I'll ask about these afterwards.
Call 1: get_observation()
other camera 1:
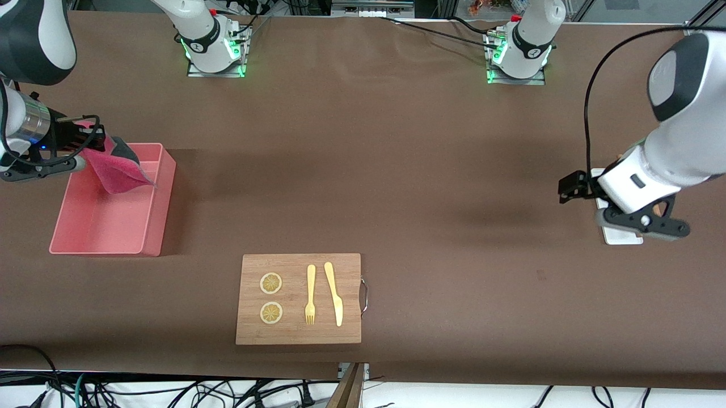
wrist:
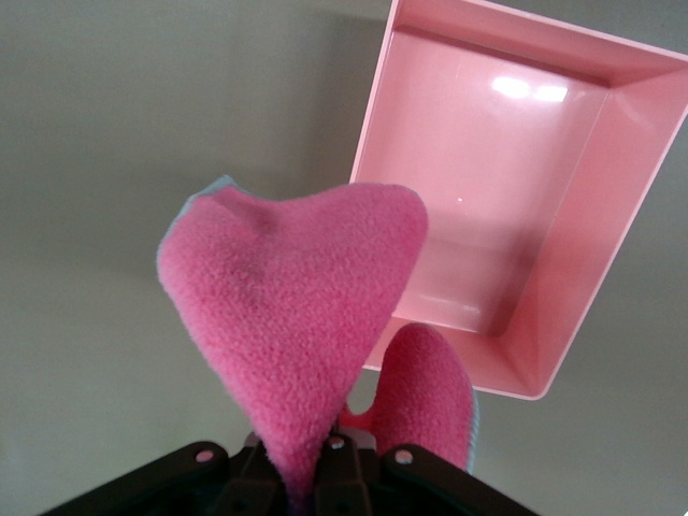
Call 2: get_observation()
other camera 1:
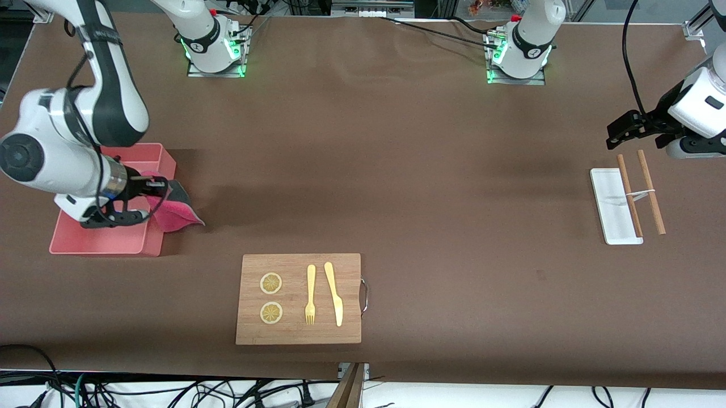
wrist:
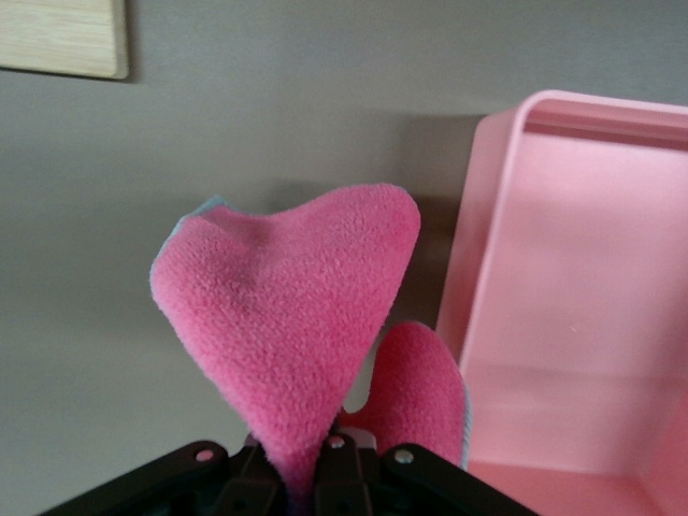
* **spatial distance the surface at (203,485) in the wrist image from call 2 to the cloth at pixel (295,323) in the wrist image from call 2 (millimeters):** 50
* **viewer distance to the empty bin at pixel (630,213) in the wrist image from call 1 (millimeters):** 346
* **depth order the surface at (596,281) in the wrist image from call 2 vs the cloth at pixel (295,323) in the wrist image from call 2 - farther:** surface at (596,281) in the wrist image from call 2
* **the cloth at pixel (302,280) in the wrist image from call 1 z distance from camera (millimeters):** 140
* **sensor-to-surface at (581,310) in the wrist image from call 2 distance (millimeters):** 332
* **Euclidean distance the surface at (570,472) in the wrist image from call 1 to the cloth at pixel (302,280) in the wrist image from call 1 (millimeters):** 629
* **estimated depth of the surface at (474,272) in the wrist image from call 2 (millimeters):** 233
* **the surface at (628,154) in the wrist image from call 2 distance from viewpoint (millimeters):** 294
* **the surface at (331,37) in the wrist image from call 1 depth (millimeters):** 386
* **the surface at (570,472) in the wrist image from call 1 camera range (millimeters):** 585
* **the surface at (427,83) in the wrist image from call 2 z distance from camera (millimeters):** 284
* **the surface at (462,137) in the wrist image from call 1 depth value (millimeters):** 416
